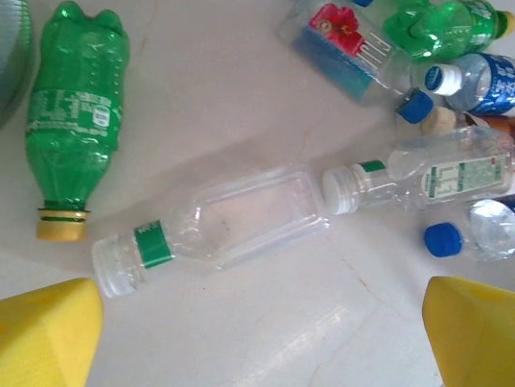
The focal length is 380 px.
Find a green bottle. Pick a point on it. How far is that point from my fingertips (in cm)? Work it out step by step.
Where the fingertips would meet: pixel (261, 297), depth ≈ 9.4 cm
Green bottle: pixel (78, 133), depth ≈ 23.7 cm
Ahead = object depth − fingertip depth = 23.7 − 9.4 = 14.3 cm
Right of the fingertips ≈ -11.4 cm
Down from the fingertips ≈ -4.9 cm
Distance = √(ahead² + right² + down²) = √(14.3² + (-11.4)² + (-4.9)²) = 18.9 cm
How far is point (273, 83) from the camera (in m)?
0.356
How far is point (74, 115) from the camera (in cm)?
23.7
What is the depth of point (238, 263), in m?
0.307
